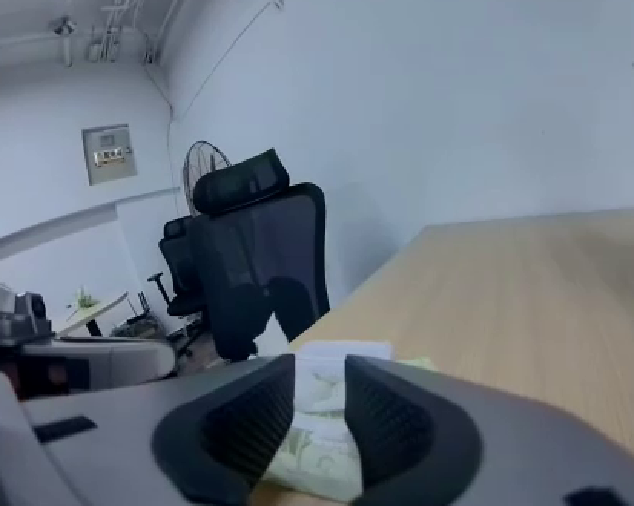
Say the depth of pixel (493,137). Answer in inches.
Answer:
Around 22.4 inches.
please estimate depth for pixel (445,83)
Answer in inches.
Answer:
Depth: 23.6 inches.
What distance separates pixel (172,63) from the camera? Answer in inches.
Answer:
The depth is 68.2 inches.
